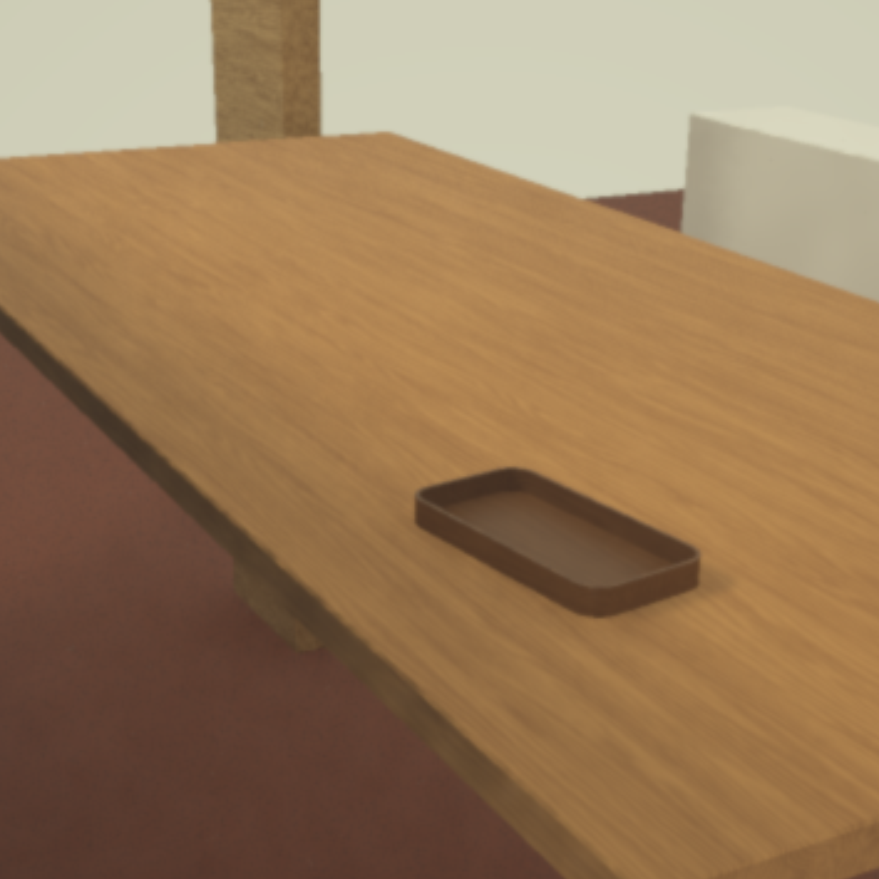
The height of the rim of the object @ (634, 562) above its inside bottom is 16 millimeters.
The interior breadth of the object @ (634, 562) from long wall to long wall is 89 millimeters.
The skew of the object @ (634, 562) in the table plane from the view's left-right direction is 54°.
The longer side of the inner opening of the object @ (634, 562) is 182 millimeters.
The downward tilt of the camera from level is 20°.
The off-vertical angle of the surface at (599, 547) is 90°.
